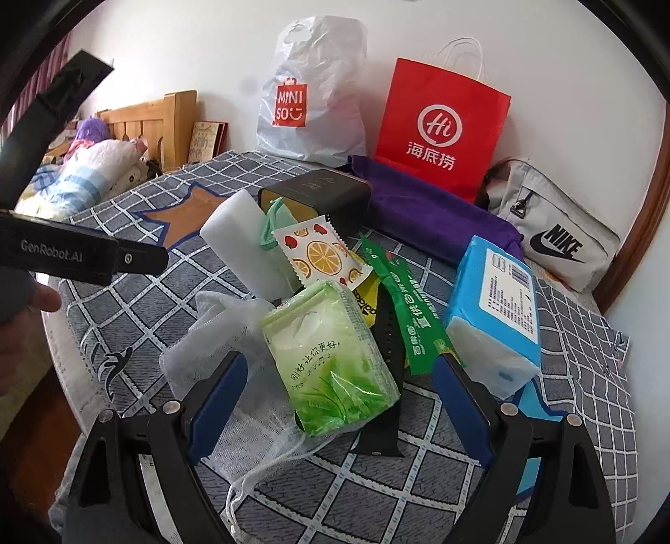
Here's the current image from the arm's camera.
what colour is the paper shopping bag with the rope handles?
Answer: red
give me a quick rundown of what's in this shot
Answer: A gripper is reaching over a table with a dark checked cloth, holding a pile of tissue packs, wrappers and a mesh pouch, with shopping bags and a Nike bag behind.
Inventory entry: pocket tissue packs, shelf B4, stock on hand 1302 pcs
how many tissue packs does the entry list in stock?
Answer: The entry lists 1302 pcs in stock.
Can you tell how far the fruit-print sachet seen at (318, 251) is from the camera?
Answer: 19.1 centimetres
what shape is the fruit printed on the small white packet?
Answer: round slice
